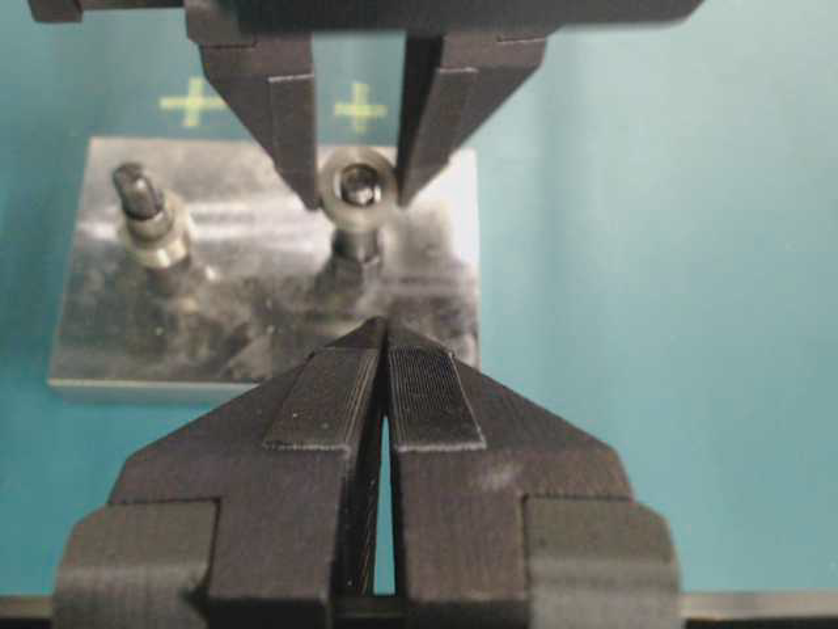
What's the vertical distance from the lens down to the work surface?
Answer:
29.7 cm
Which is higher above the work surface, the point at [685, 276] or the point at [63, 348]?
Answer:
the point at [63, 348]
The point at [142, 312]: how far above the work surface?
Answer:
2.2 cm
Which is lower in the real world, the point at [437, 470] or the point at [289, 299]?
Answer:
the point at [289, 299]
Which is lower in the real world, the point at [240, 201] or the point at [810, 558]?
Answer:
the point at [810, 558]
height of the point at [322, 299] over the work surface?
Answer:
2.2 cm
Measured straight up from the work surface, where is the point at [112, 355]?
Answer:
2.2 cm
